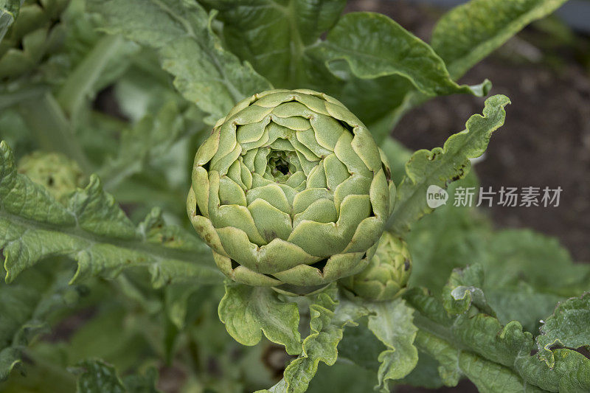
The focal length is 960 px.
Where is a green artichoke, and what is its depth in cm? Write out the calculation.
Position in the image: (290, 190)
Edge pixels: (192, 174), (390, 208)
Apparent size = √((390 - 192)² + (208 - 174)²) = 201 px
Actual size ≈ 9.6 cm
Distance from the camera = focal length × actual size / apparent size = 960 × 9.6 / 201 = 45.9 cm
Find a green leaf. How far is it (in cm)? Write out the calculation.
Position in the image: (389, 54)
Edge pixels: (330, 30), (485, 94)
Apparent size = √((485 - 330)² + (94 - 30)²) = 168 px
Actual size ≈ 9.3 cm
Distance from the camera = focal length × actual size / apparent size = 960 × 9.3 / 168 = 53.1 cm
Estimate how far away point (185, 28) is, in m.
0.534
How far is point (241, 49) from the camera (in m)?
0.552
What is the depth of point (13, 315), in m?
0.556
